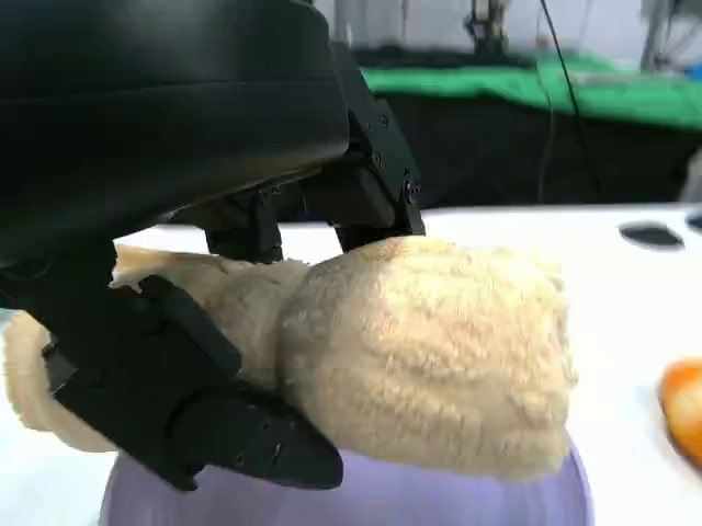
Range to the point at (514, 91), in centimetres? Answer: 56.2 centimetres.
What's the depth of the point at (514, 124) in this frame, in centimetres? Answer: 57.1 centimetres.
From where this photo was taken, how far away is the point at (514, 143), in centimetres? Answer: 57.9 centimetres.
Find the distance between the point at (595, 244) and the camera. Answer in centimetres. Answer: 33.8 centimetres.
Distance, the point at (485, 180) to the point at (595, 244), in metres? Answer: 0.287 metres.
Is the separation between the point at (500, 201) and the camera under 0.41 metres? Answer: No.
